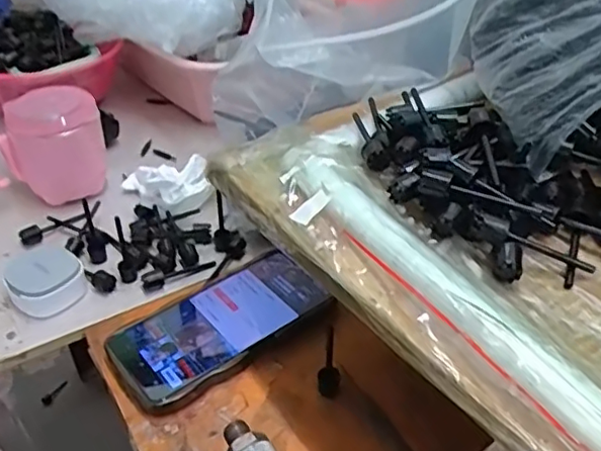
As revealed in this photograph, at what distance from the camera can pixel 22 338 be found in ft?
1.494

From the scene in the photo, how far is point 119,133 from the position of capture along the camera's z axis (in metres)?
0.663

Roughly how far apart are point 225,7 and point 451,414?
0.443 m

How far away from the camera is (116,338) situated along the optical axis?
442 mm

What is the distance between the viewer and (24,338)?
0.457 meters

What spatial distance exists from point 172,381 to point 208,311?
0.186 ft

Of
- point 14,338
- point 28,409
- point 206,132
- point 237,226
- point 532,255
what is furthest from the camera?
point 28,409

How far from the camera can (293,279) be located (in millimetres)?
492

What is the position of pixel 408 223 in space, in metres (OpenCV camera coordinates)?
(0.059, -0.001, 0.333)

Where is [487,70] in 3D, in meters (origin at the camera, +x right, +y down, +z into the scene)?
(0.117, -0.097, 0.383)

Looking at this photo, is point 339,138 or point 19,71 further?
point 19,71

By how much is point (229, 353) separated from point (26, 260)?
0.195m

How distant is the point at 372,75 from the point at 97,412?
44.14 inches

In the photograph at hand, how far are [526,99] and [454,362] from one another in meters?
0.164

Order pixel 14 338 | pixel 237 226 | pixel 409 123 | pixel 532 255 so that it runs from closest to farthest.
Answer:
pixel 532 255 → pixel 409 123 → pixel 14 338 → pixel 237 226

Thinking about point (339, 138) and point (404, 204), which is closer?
point (404, 204)

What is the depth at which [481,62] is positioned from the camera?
0.392 metres

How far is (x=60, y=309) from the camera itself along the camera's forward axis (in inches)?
18.87

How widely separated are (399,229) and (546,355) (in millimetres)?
99

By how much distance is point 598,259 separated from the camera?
32.3cm

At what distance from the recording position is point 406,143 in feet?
1.205

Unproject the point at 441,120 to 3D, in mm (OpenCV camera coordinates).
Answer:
(88, -65, 379)

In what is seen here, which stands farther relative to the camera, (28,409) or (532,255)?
(28,409)
